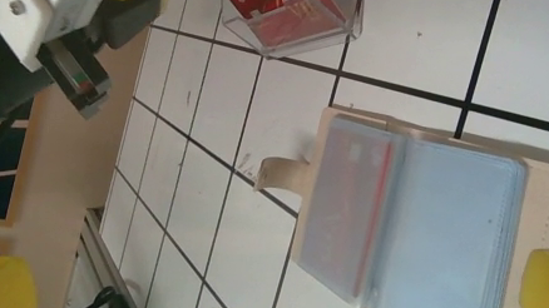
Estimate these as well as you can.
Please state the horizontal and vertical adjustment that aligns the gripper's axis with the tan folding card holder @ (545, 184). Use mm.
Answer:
110 millimetres right, then 47 millimetres down
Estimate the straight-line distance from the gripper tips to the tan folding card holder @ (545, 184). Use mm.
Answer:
151 millimetres
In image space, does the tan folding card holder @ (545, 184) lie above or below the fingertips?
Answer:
above
